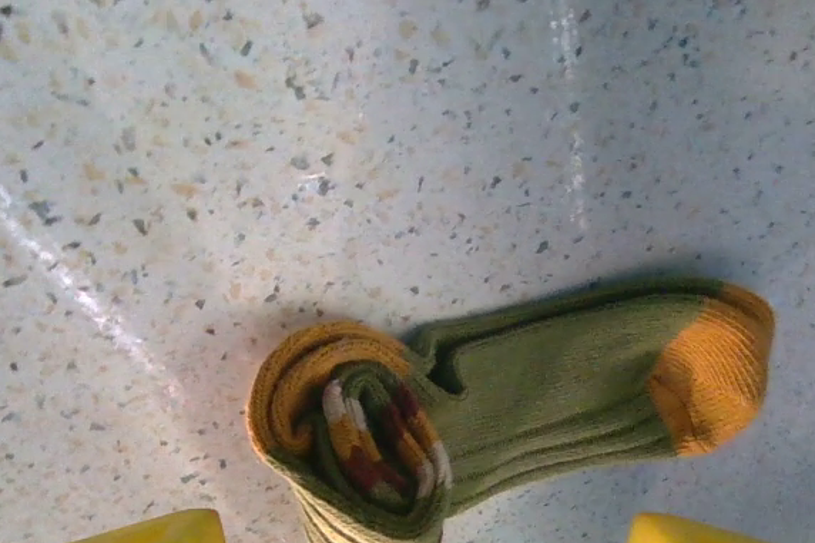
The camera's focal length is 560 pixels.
Is the olive-green sock at pixel (x=559, y=389) on the left-hand side of the gripper?
[1] Yes
[2] No

[2] No

Is 7 inches of forward travel too little to carry the fingertips to the point where they line up with the olive-green sock at pixel (x=559, y=389)?
[1] No
[2] Yes

[1] No

